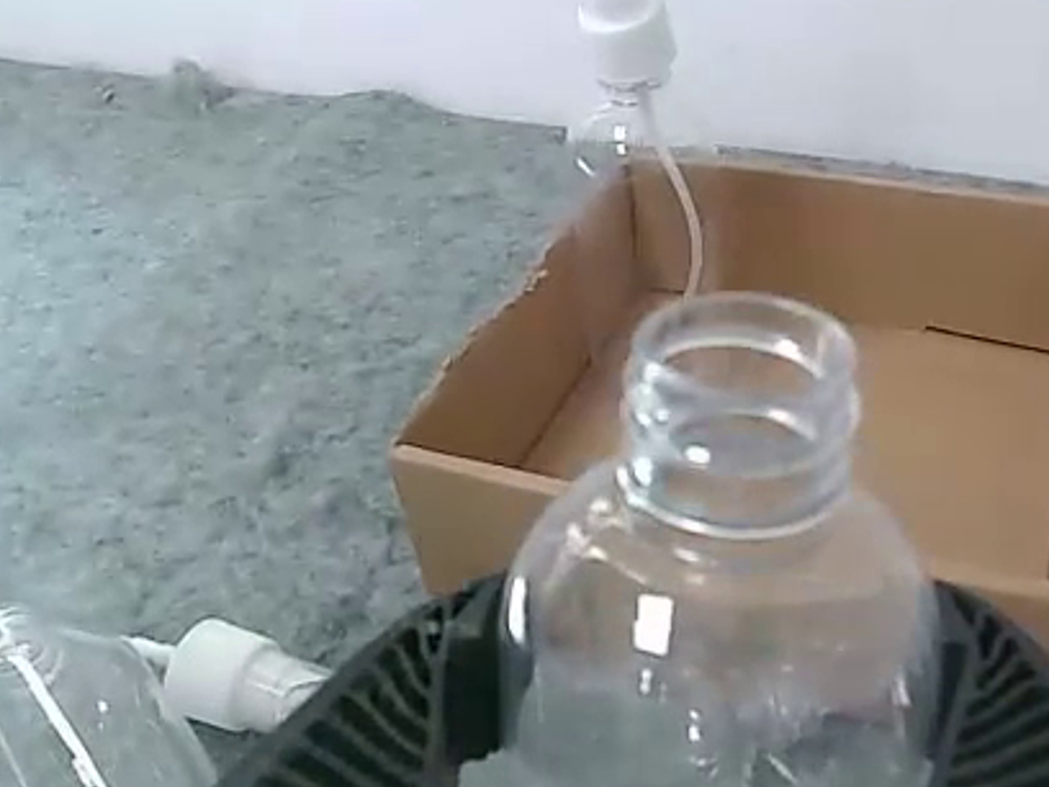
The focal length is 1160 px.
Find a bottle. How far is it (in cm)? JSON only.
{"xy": [723, 610], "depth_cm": 11.2}
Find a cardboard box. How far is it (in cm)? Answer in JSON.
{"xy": [968, 297], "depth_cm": 37.6}
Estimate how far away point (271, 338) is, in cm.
41.1
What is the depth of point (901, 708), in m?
0.111
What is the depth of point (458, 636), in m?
0.114
